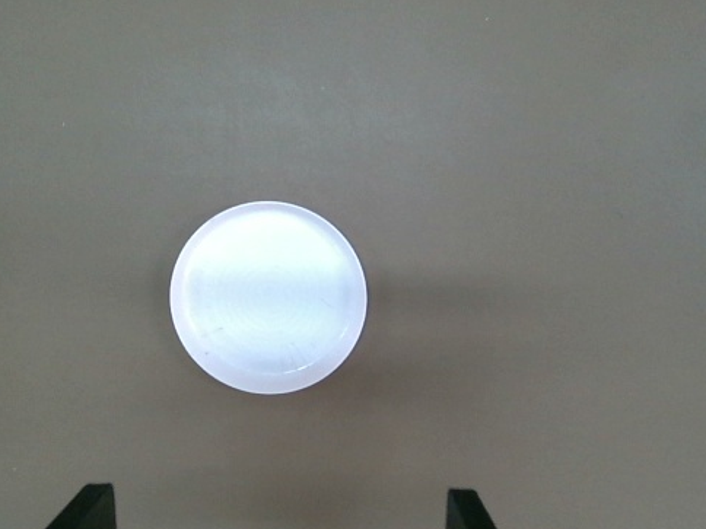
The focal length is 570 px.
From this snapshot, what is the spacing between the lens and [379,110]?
0.54 meters

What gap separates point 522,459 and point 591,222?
0.824 ft

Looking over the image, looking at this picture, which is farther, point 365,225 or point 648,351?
point 648,351

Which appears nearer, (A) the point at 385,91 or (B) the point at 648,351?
(A) the point at 385,91

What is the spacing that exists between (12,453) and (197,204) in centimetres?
32.2

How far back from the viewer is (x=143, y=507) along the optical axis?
0.56m

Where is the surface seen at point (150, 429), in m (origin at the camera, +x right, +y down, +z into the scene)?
(-0.205, 0.167, 0.554)

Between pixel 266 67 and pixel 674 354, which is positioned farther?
pixel 674 354

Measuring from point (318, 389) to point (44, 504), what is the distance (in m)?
0.31

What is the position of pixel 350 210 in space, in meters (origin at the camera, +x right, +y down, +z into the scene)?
(-0.003, -0.051, 0.544)

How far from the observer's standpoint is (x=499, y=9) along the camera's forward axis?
0.53 m

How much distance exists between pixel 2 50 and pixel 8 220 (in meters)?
0.15

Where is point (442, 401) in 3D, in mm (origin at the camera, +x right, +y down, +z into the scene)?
(91, 140, 572)

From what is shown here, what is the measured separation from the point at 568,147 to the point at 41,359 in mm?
552

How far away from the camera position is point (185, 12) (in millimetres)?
513

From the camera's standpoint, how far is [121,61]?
0.51 metres

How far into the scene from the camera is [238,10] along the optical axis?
516 millimetres

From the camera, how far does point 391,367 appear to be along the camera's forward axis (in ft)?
1.85

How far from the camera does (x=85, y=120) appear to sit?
1.695 ft

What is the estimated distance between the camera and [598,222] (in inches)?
22.14

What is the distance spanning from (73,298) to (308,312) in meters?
0.23
